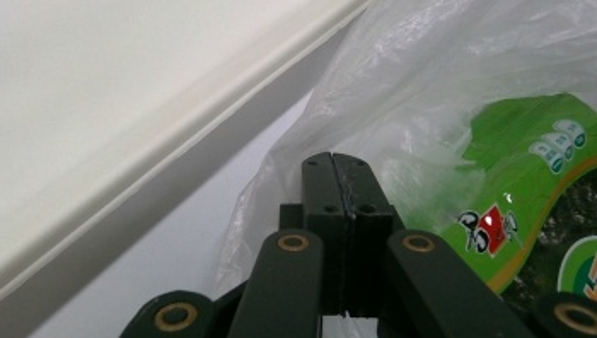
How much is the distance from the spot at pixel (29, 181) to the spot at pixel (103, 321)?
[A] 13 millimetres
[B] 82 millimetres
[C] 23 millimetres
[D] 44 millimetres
[D] 44 millimetres
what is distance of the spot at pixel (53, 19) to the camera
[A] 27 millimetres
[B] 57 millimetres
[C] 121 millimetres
[C] 121 millimetres
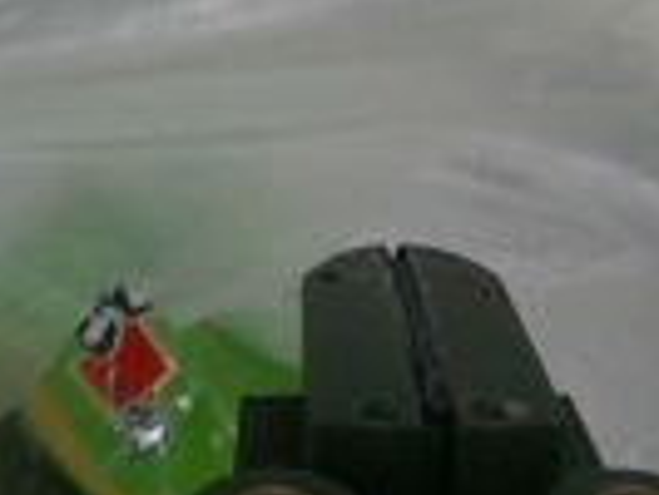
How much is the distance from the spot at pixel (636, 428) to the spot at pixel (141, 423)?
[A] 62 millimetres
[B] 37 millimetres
[A] 62 millimetres
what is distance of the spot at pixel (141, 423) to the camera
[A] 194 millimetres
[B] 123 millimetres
[B] 123 millimetres
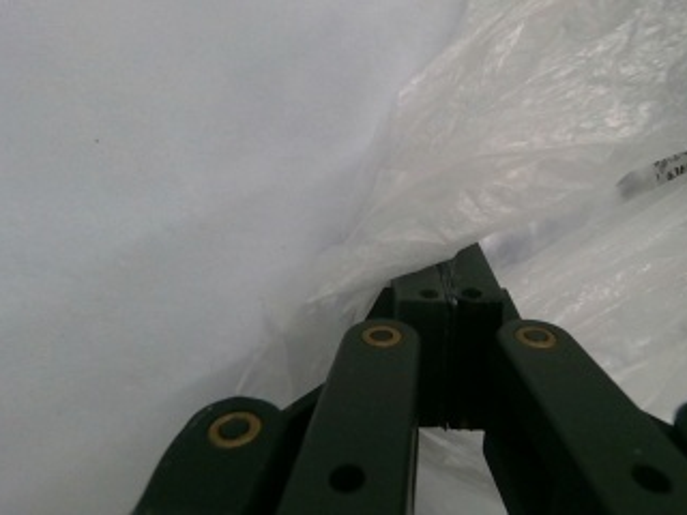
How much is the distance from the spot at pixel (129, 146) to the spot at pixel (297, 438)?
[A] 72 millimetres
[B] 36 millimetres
[A] 72 millimetres
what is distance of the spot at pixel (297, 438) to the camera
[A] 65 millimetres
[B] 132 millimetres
[A] 65 millimetres
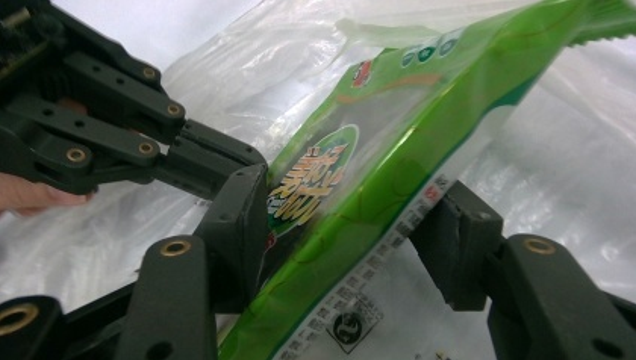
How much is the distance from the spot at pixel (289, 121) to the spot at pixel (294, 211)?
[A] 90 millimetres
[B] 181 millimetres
[A] 90 millimetres
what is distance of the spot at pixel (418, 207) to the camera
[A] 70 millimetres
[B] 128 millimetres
[A] 70 millimetres
